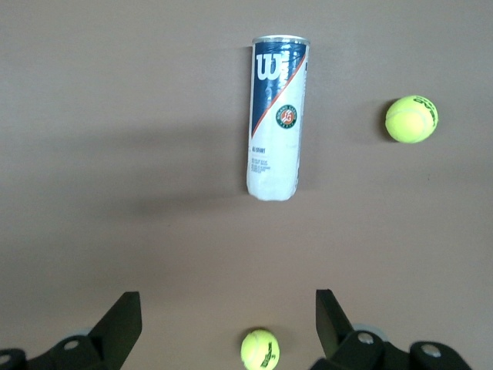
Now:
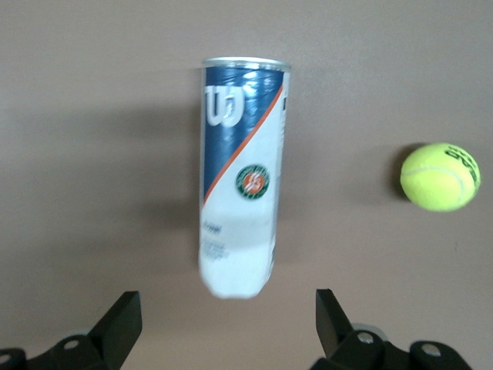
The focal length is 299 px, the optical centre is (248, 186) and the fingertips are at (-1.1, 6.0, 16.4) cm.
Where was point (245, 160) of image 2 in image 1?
[282, 102]
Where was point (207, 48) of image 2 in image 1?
[251, 33]
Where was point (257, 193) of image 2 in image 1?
[289, 124]
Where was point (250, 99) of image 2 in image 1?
[285, 62]
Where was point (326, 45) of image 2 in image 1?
[331, 30]
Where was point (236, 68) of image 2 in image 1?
[276, 42]
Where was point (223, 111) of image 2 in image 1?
[268, 70]
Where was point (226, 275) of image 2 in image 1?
[268, 183]
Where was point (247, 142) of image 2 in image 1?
[283, 90]
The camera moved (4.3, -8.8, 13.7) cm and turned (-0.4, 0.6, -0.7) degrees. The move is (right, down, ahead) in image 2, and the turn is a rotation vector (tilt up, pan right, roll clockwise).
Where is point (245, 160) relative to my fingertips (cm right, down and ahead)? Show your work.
Same point in image 1: (282, 102)
Lens distortion: small
With the camera's turn undone = (282, 102) rotated by (0.4, -0.6, 0.7) degrees = (280, 100)
Parallax in y = 100 - 160 = -60 px
Pixels from centre = 100 - 186 = -86 px
Depth = (focal length · move down - pixels from centre · move ahead) / parallax = (299 · (-8.8) - (-86) · 13.7) / (-60) = (-2631.2 - (-1178.2)) / (-60) = -1453 / (-60) = 24.2 cm
Right of the camera = (x - centre x) · depth / focal length = (245 - 248) · 24.2 / 299 = -0.2 cm
Down from the camera = (y - centre y) · depth / focal length = (160 - 186) · 24.2 / 299 = -2.1 cm
From the fingertips = (right, down, depth) - fingertips = (-0.2, -2.1, 24.2) - (-1.1, 6.0, 16.4) = (0.9, -8.1, 7.8) cm
If I closed now, would that point be between the fingertips? no
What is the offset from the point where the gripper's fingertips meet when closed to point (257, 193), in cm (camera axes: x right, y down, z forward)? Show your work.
Same point in image 1: (289, 124)
Lens distortion: small
With the camera's turn undone = (289, 124) rotated by (0.4, -0.6, 0.7) degrees = (287, 122)
Parallax in y = 122 - 193 = -71 px
Pixels from centre = 122 - 186 = -64 px
Depth = (focal length · move down - pixels from centre · move ahead) / parallax = (299 · (-8.8) - (-64) · 13.7) / (-71) = (-2631.2 - (-876.8)) / (-71) = -1754.4 / (-71) = 24.7 cm
Right of the camera = (x - centre x) · depth / focal length = (257 - 248) · 24.7 / 299 = 0.7 cm
Down from the camera = (y - centre y) · depth / focal length = (193 - 186) · 24.7 / 299 = 0.6 cm
From the fingertips = (right, down, depth) - fingertips = (0.7, 0.6, 24.7) - (-1.1, 6.0, 16.4) = (1.8, -5.4, 8.3) cm
If I closed now, would that point be between the fingertips? no
